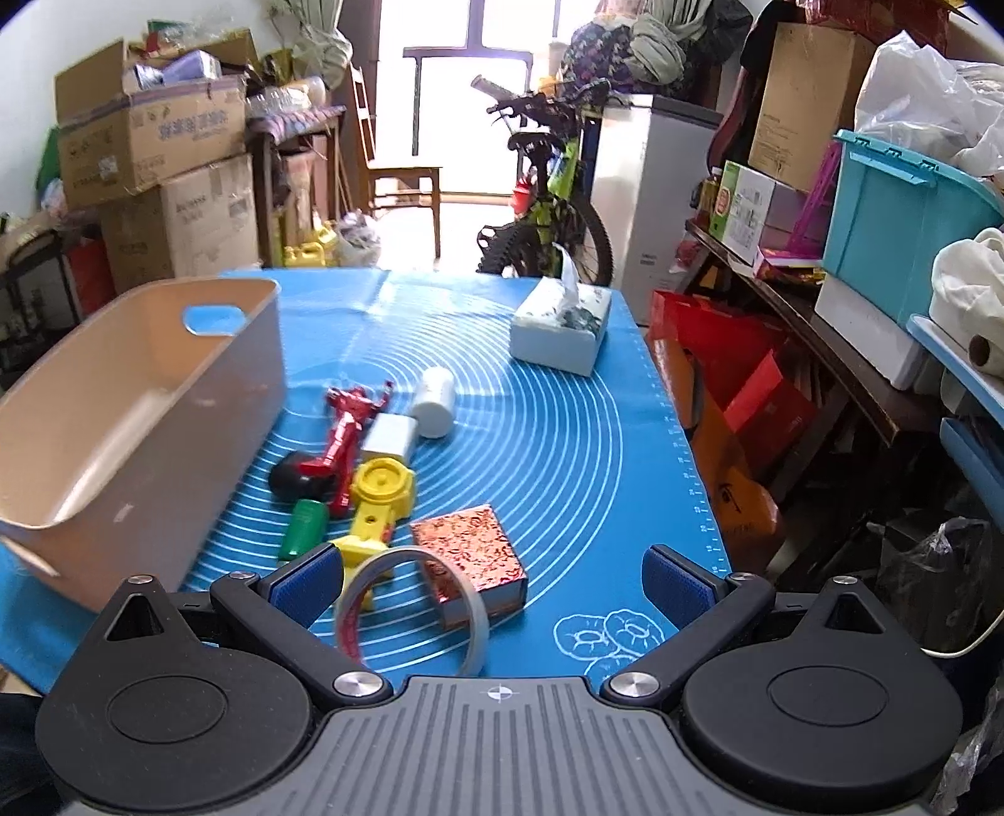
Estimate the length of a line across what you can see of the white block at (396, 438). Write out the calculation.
Real size ~ 4.1 cm
Opposite edges: (366, 436), (415, 440)
Size in the image = sqrt((415 - 366)**2 + (440 - 436)**2) = 49 px
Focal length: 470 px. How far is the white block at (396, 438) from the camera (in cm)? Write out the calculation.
Distance = focal length * real size / size in the image = 470 * 4.1 / 49 = 39.3 cm
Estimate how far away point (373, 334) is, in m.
0.545
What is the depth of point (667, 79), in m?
1.443
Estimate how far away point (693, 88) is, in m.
1.588
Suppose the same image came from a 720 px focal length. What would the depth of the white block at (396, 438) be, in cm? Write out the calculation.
Distance = focal length * real size / size in the image = 720 * 4.1 / 49 = 60.2 cm
